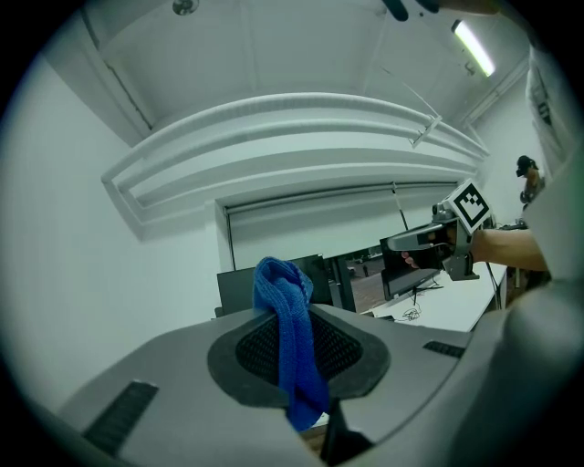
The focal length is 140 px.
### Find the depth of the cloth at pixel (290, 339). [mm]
85

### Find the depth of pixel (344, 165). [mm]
1139

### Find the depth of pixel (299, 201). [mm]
1264

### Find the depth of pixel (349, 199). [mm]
1290

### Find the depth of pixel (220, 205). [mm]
1113

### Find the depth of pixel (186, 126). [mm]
544

